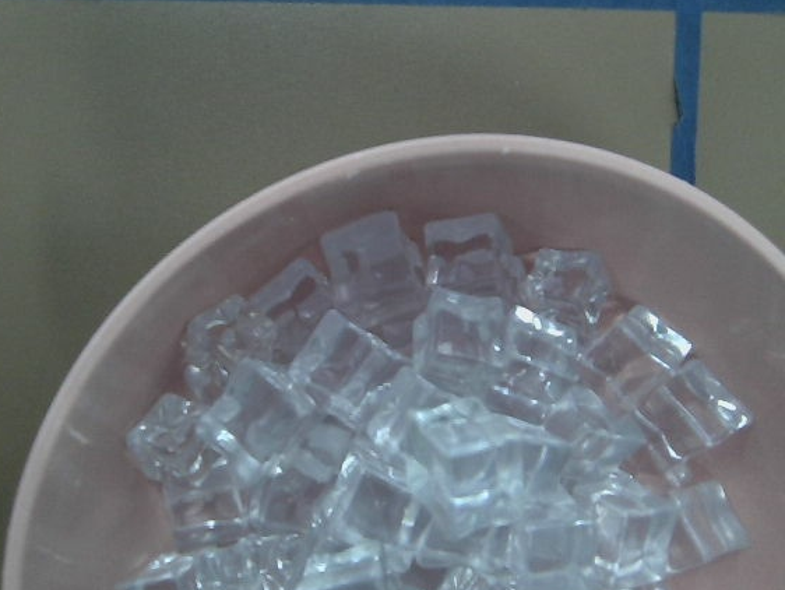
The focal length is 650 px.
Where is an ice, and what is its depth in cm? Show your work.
Location: (566, 287)
Edges: (532, 269), (604, 303)
Span in pixels = sqrt((604 - 532)^2 + (303 - 269)^2) = 80 px
Physical span ≈ 2.3 cm
Depth = focal length * physical span / span in pixels = 650 * 2.3 / 80 = 18.7 cm
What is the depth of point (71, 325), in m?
0.220
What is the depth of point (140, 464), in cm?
17.5
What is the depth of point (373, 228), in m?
0.178
